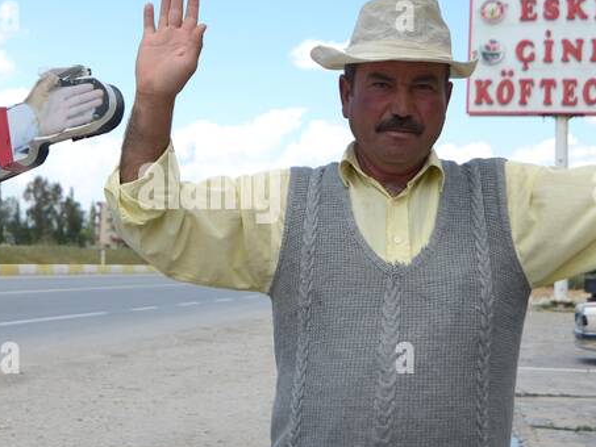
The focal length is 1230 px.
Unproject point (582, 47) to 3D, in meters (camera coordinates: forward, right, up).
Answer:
(28.06, 6.31, 3.91)

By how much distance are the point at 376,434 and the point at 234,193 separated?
2.02 ft

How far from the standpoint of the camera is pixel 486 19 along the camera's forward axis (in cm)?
2849

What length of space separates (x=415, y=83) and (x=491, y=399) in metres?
0.72

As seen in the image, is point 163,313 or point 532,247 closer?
point 532,247

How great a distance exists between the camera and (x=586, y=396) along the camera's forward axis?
13.8m

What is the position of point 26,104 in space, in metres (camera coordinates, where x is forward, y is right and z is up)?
(3.17, -0.71, 0.31)

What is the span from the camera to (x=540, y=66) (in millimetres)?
28269

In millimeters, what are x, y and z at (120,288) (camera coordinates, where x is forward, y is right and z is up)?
(33299, -4853, -1779)

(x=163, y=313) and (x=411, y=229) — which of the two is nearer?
(x=411, y=229)

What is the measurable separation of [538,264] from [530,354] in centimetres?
1687

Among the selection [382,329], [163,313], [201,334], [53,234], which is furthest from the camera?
[53,234]

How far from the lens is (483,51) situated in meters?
28.4

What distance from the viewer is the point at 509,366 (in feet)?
8.97

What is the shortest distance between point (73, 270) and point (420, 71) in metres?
42.6

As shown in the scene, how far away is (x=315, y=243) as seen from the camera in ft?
8.79

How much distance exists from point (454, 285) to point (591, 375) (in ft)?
46.4

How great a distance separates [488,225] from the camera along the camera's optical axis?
2711 millimetres

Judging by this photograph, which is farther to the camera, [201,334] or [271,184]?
[201,334]

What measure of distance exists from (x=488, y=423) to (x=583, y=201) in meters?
0.53

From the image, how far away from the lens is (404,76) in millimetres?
2790

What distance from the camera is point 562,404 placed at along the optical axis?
13.0 metres

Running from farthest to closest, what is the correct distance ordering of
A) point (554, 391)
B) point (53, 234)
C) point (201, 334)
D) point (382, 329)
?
point (53, 234)
point (201, 334)
point (554, 391)
point (382, 329)
